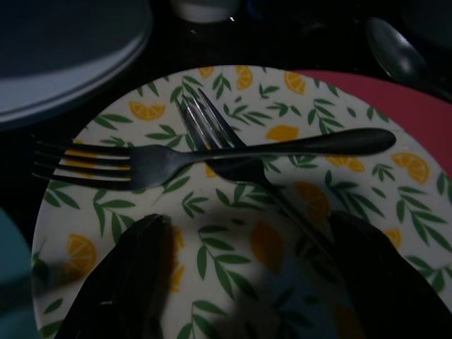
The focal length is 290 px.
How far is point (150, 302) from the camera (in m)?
0.10
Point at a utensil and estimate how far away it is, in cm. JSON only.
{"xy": [151, 165], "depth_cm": 12.7}
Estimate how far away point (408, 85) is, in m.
0.21
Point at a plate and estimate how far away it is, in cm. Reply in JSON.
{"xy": [245, 278], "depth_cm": 10.4}
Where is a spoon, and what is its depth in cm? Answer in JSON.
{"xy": [394, 53], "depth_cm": 22.1}
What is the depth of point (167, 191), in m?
0.12
